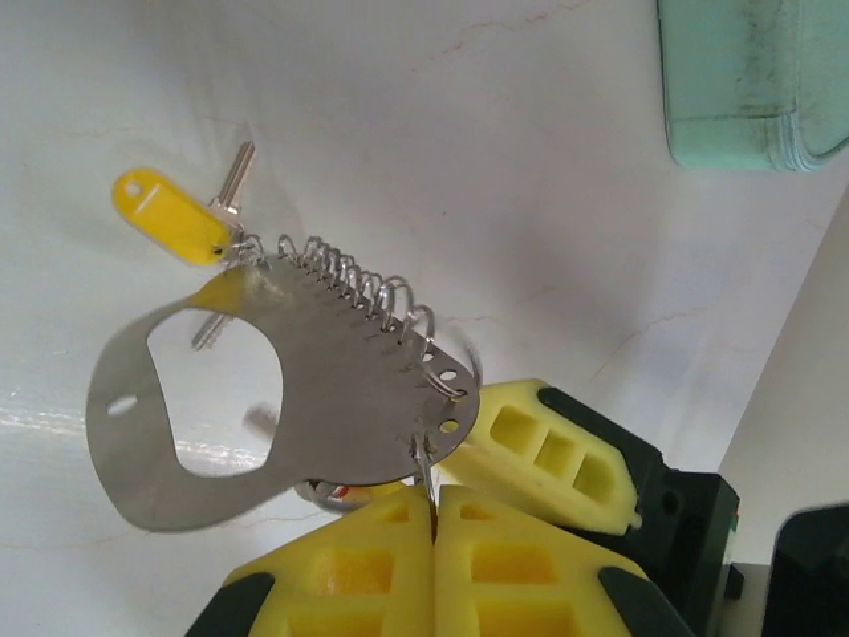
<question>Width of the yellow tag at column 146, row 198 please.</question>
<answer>22mm</answer>
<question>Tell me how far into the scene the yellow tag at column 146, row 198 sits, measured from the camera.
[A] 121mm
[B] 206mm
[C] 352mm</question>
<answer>[B] 206mm</answer>
